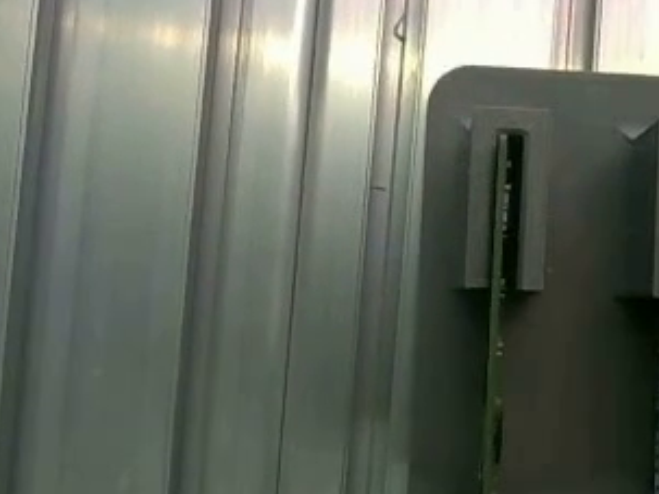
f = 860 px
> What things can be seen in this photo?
Ribbed metal surface, slotted holder, thin board
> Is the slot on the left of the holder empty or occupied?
It is occupied by a thin board.
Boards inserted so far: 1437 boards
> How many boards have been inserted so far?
1437 boards
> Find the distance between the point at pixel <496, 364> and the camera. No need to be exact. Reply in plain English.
Around 17 centimeters.
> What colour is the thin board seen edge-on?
Green
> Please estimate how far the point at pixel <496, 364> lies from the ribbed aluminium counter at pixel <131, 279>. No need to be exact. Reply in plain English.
Roughly 8 centimeters.
